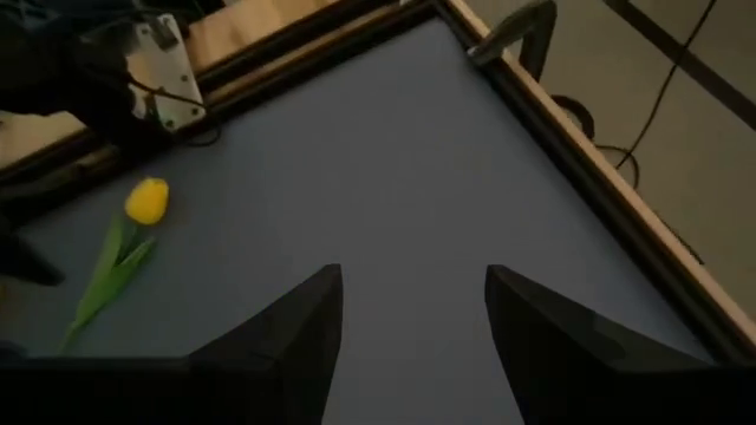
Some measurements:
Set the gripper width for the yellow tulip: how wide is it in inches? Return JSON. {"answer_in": 1.5}
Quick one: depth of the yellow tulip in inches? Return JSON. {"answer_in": 14.6}
